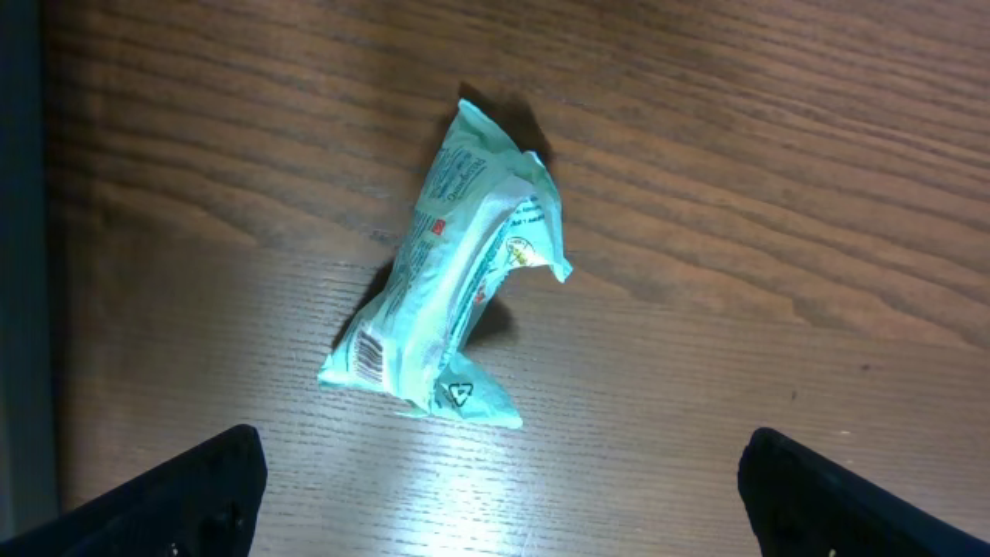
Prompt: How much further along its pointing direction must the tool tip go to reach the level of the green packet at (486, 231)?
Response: Around 0.087 m to go.

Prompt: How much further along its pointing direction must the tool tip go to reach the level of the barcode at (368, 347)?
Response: Around 0.081 m to go.

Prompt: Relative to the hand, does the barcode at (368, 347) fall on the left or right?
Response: From what I can see, left.

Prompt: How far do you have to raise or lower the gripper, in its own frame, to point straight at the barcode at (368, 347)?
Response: Shift 0.030 m down.

